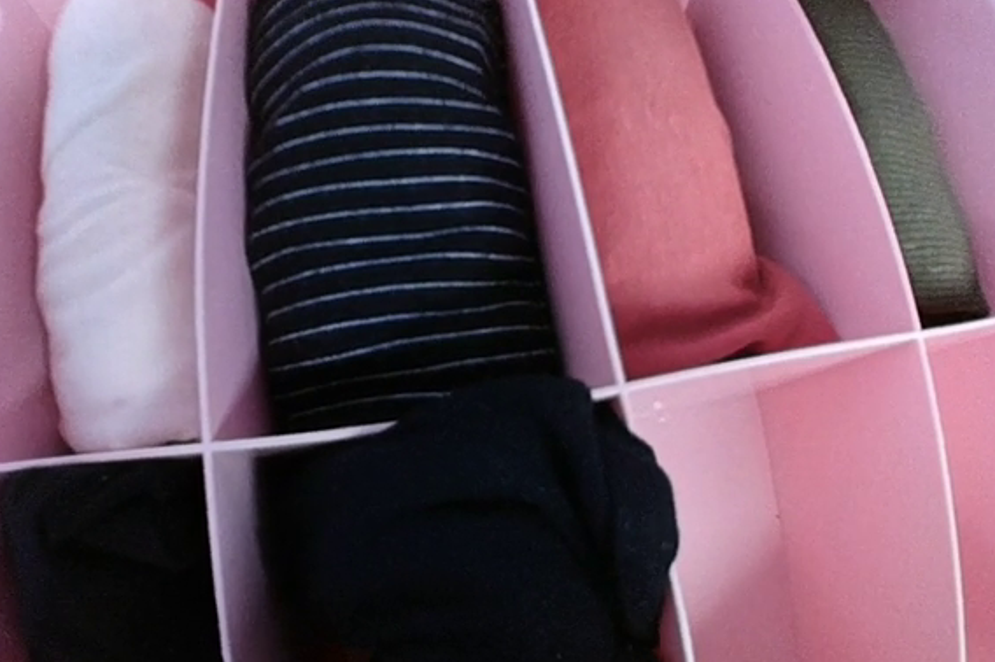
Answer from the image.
Suppose the rolled black underwear at pixel (486, 550) is to be moved into the olive-green roll at pixel (889, 130)'s column of the photo. Is the needed shift toward the right?
yes
Suppose the image were accidentally flipped top-to-bottom. On which side of centre would the olive-green roll at pixel (889, 130) then be, left or right?
right
If a card slides sideways across the lens and the rolled black underwear at pixel (486, 550) is still visible after the white roll at pixel (118, 202) is hidden, which side did the card come from, left or right?
left
Which direction, left or right, in the image should the white roll at pixel (118, 202) be carried to place it onto the orange-red roll at pixel (661, 165)?
right
